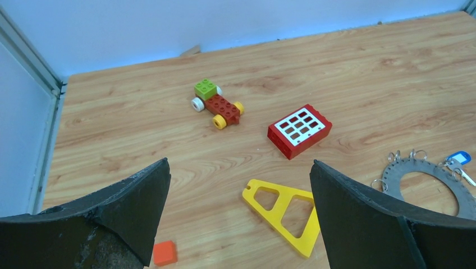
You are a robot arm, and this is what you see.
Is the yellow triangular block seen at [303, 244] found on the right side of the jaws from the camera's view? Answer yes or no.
Yes
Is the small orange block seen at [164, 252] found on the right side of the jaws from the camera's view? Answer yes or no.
No
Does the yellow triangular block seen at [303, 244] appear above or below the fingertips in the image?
Below
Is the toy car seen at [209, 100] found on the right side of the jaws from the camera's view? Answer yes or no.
No
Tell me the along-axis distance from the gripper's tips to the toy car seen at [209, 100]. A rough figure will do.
27 centimeters
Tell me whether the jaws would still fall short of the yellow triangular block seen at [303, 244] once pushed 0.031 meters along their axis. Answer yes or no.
No
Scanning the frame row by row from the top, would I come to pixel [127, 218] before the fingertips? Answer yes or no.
No
